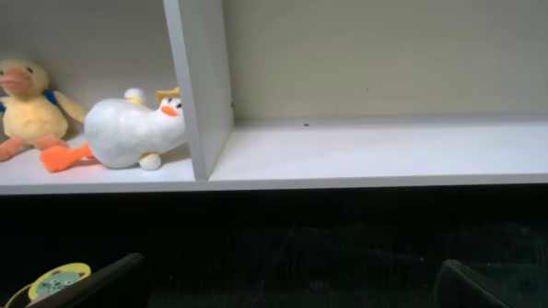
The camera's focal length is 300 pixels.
By how much, and which way, is the small rattle drum @ (55, 282) off to the side of the gripper, in cm? A rough figure will do.
=> 23 cm left, approximately.
Lateral offset direction of the white plush duck @ (138, 134) relative to the TCP: left or right?
=> Left, that's it.
depth from camera for the small rattle drum @ (55, 282)
Give it in cm. A rough figure will do.
=> Looks like 29 cm.
What's the along-axis gap between the gripper tips and the white plush duck @ (138, 134), in cm? A rough figure will do.
=> 22 cm ahead.
